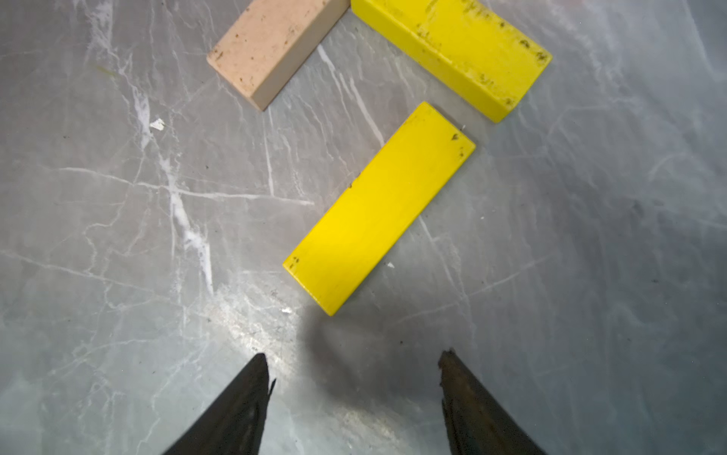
From where the picture was taken, the spot at <325, 115> is about 13.0 centimetres away.
The estimated depth of the spot at <618, 430> from the camera is 10.9 centimetres.
The spot at <159, 172> lies at roughly 13.3 centimetres from the camera.
Looking through the camera, the spot at <347, 383> is about 11.8 centimetres away.
